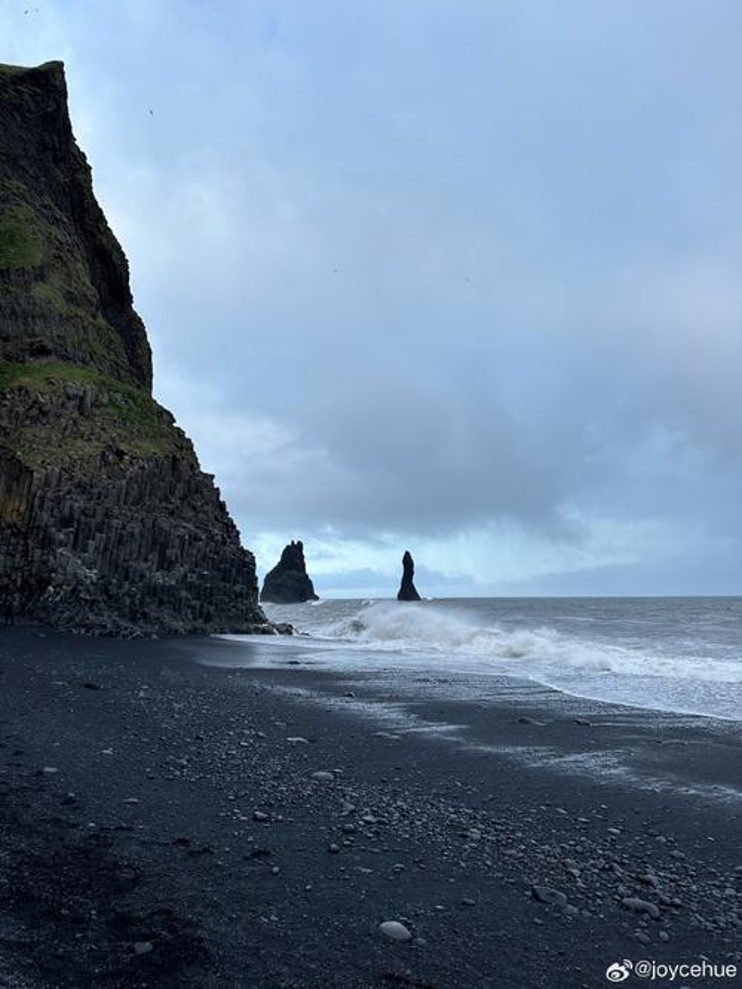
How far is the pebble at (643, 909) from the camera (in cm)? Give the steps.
Opposite edges: (621, 901), (660, 914)
True span ~ 37.2 cm
Span in pixels = sqrt((660 - 621)**2 + (914 - 901)**2) = 41 px
Focal length ~ 630 px
Depth = focal length * true span / span in pixels = 630 * 37.2 / 41 = 571.6 cm
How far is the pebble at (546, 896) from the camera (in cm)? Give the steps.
Opposite edges: (530, 890), (567, 902)
True span ~ 35.4 cm
Span in pixels = sqrt((567 - 530)**2 + (902 - 890)**2) = 39 px
Depth = focal length * true span / span in pixels = 630 * 35.4 / 39 = 571.8 cm
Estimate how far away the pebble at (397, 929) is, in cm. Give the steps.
Opposite edges: (379, 927), (411, 934)
True span ~ 26.7 cm
Span in pixels = sqrt((411 - 379)**2 + (934 - 927)**2) = 33 px
Depth = focal length * true span / span in pixels = 630 * 26.7 / 33 = 509.7 cm
